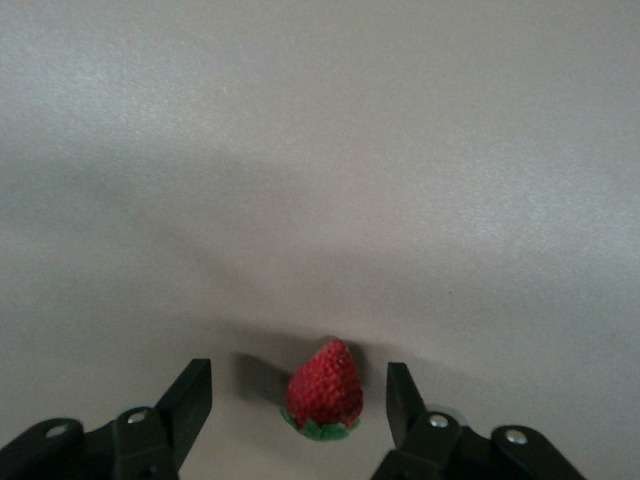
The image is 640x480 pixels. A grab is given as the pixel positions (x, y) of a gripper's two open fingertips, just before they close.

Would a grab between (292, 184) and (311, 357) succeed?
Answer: No

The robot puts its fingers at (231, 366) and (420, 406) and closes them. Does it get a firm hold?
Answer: Yes

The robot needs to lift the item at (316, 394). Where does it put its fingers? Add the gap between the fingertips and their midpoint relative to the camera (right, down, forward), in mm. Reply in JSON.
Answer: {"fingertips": [[258, 378], [390, 381]], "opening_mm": 53, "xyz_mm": [0, 54, 155]}

